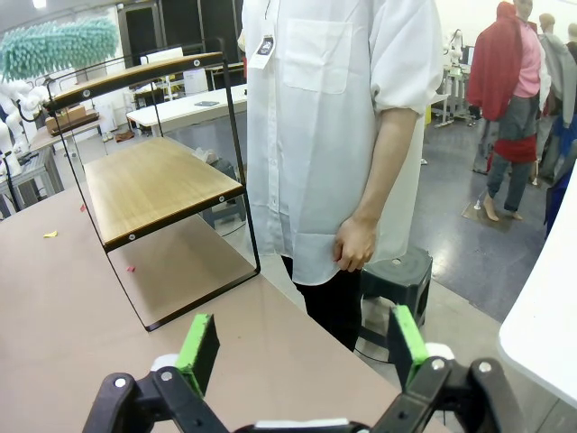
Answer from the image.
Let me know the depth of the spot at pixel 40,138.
I'd estimate 1.862 meters.
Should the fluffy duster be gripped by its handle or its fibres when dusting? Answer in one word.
Handle
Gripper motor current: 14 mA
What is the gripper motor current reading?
The gripper motor current is 14 mA.
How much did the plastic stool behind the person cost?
I can't tell what the stool cost from a photo.
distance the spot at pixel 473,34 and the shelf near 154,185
About 4.623 meters apart.
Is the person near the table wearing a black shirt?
No, the person's shirt is white.
